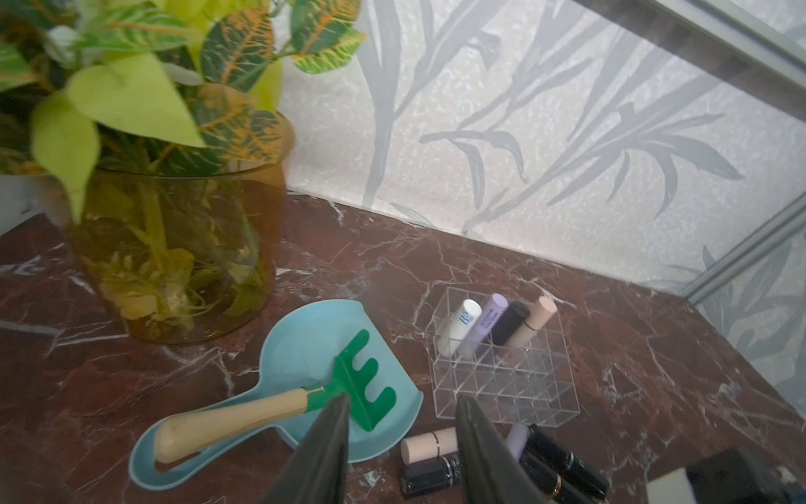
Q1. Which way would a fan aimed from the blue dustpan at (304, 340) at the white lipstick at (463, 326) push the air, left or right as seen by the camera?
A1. Right.

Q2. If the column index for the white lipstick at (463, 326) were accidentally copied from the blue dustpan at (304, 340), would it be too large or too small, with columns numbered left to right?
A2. Too small.

